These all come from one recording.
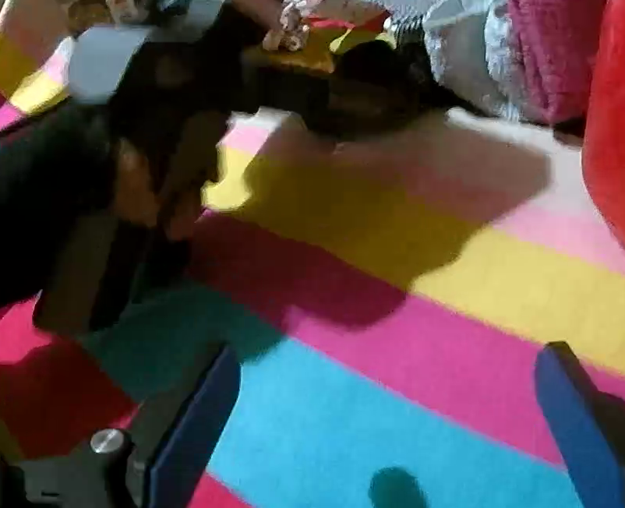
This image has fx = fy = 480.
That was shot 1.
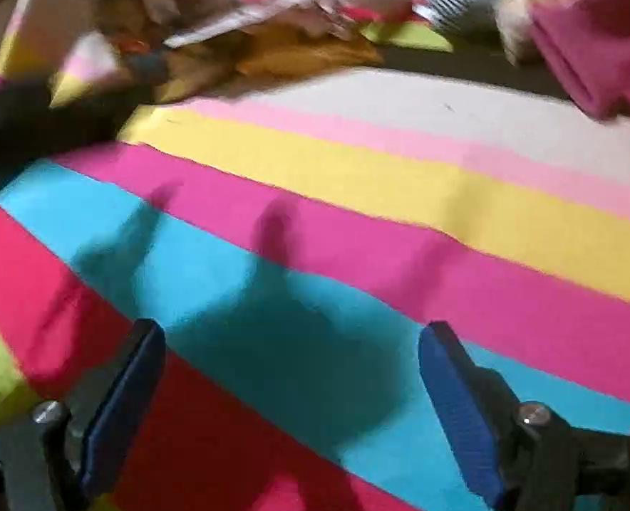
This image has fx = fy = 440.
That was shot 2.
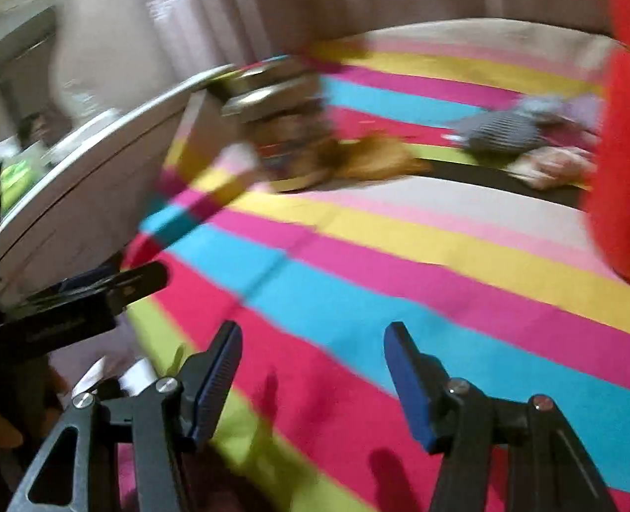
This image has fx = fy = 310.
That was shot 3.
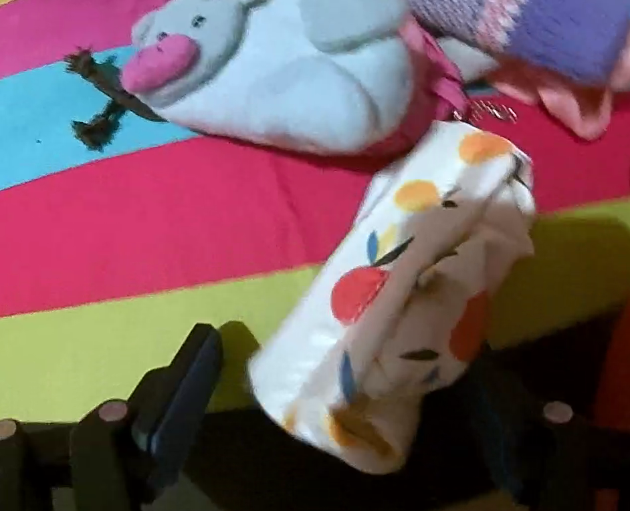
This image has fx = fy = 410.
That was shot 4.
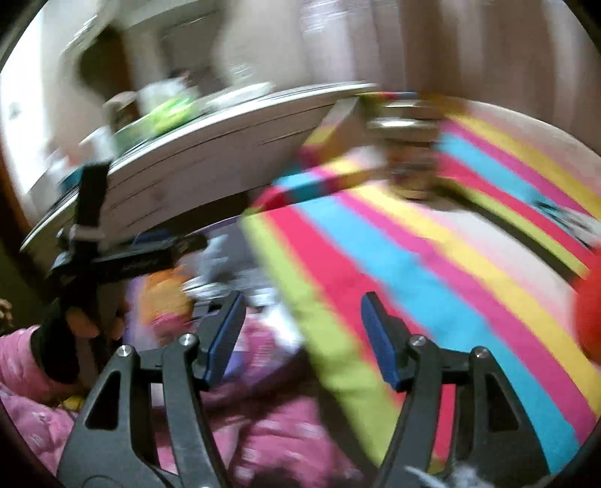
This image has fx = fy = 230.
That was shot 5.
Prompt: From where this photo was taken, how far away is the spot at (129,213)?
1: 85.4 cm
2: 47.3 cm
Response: 2: 47.3 cm

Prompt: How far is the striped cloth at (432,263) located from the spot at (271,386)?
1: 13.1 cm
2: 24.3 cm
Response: 2: 24.3 cm

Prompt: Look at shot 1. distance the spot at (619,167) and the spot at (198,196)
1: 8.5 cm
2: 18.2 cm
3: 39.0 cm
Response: 2: 18.2 cm

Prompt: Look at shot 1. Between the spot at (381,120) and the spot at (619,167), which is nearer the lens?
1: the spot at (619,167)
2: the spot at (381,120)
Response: 1: the spot at (619,167)

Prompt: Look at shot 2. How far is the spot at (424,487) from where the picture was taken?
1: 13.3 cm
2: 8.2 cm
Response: 1: 13.3 cm

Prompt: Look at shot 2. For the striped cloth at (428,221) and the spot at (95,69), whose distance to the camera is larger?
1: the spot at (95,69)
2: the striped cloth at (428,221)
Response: 1: the spot at (95,69)

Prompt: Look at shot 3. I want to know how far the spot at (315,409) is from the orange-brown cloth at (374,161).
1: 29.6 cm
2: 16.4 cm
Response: 1: 29.6 cm

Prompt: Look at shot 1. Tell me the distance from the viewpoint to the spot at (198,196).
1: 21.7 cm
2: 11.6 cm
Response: 1: 21.7 cm

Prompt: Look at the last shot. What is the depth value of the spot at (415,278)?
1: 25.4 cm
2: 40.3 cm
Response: 1: 25.4 cm

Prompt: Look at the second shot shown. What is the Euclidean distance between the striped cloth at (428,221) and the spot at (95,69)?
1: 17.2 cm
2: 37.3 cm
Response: 2: 37.3 cm

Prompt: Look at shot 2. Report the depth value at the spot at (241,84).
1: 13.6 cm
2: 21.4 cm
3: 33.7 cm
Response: 3: 33.7 cm

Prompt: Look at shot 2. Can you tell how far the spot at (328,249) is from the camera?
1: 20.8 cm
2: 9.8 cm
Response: 1: 20.8 cm

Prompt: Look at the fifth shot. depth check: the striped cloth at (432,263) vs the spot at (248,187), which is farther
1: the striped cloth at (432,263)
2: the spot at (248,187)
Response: 2: the spot at (248,187)

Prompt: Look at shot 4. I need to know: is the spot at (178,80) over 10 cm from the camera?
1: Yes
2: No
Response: 1: Yes

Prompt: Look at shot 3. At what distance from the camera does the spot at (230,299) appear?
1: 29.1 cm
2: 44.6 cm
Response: 1: 29.1 cm

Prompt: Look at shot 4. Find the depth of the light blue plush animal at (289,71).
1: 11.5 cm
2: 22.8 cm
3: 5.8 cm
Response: 1: 11.5 cm

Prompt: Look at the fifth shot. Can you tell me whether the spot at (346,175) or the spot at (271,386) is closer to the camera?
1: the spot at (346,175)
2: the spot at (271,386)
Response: 2: the spot at (271,386)

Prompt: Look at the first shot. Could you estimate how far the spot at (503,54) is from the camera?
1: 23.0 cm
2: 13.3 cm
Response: 1: 23.0 cm

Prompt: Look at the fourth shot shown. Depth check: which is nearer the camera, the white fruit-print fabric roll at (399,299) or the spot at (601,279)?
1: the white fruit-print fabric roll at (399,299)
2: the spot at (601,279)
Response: 1: the white fruit-print fabric roll at (399,299)

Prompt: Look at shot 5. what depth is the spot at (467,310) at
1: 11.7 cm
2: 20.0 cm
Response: 2: 20.0 cm

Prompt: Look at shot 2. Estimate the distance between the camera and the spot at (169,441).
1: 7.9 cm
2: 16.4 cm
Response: 2: 16.4 cm

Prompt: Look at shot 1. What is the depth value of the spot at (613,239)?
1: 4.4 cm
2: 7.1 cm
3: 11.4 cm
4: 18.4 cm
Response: 4: 18.4 cm

